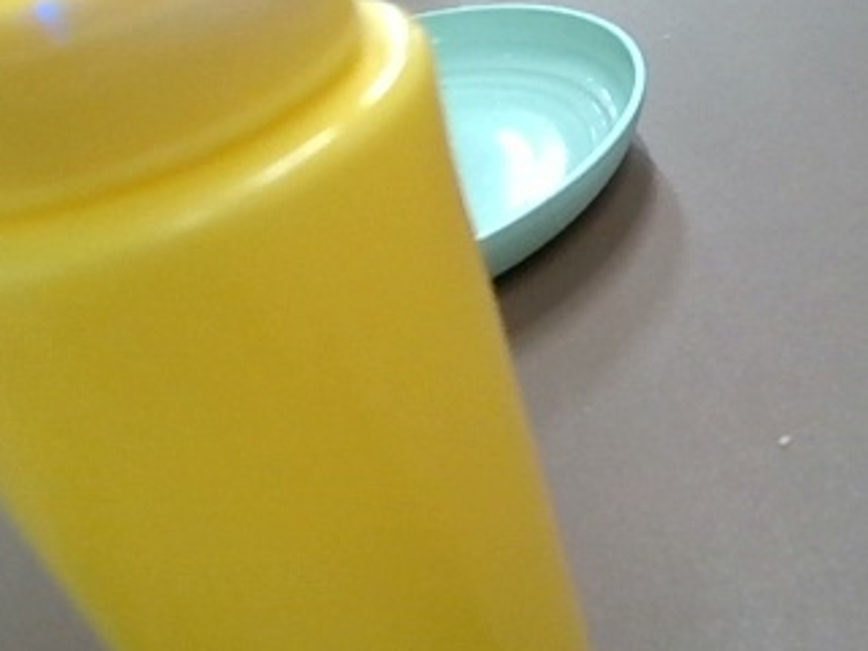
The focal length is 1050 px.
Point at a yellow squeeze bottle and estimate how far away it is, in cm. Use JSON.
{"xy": [147, 222], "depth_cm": 6.3}
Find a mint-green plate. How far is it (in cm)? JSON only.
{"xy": [542, 79], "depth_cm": 37.6}
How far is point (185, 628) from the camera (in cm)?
8.0
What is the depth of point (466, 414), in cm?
8.4
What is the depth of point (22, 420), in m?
0.07
